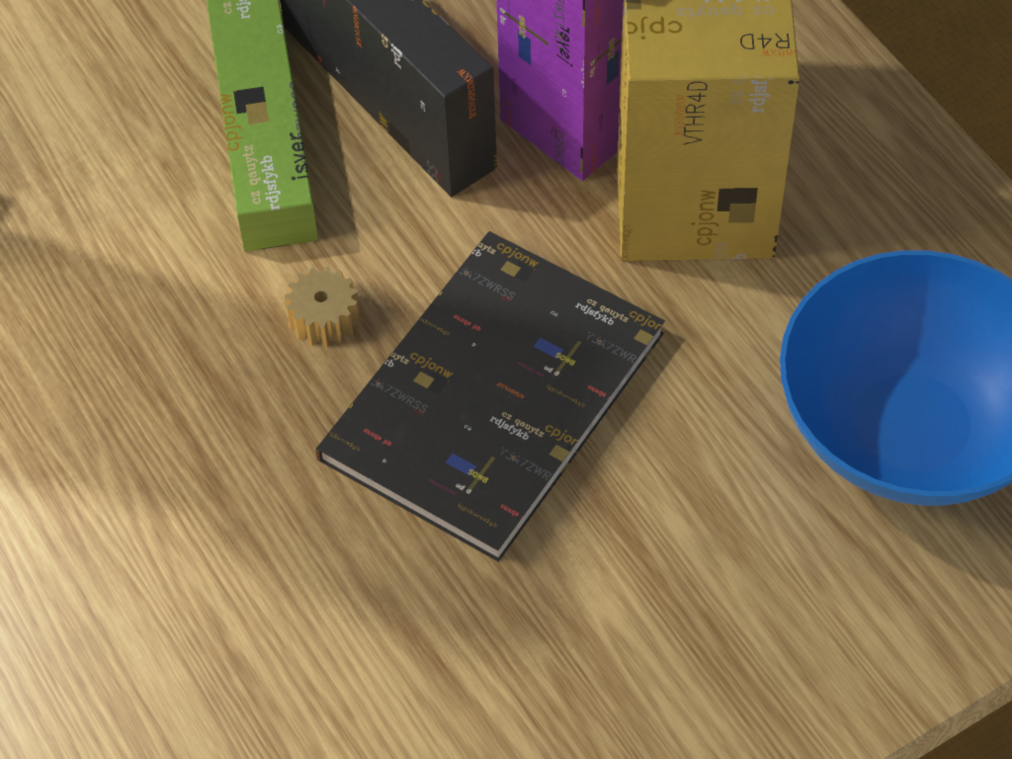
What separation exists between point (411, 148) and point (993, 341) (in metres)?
0.366

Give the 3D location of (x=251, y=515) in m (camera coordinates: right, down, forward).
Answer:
(-0.140, 0.075, 1.262)

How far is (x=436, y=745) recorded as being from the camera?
118.6 centimetres

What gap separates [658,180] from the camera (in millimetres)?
1283

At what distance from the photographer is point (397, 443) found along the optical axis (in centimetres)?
126.9

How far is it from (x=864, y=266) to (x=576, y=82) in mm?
195

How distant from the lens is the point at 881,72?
4.670 ft

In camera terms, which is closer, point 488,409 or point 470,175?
point 488,409

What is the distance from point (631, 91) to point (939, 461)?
26.8cm

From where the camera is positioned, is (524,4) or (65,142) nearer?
(524,4)

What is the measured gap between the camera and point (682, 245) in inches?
52.61

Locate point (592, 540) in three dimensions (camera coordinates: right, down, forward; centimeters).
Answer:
(4.7, 8.8, 124.9)

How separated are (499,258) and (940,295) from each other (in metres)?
0.254

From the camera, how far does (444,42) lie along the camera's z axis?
131.8 centimetres

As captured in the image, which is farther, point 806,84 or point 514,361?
point 806,84

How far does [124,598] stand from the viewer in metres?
1.236

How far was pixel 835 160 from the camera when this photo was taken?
1.387 meters

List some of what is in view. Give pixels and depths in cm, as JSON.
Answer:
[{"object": "book", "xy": [491, 394], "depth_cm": 128.5}, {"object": "bowl", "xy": [906, 376], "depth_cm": 129.8}]
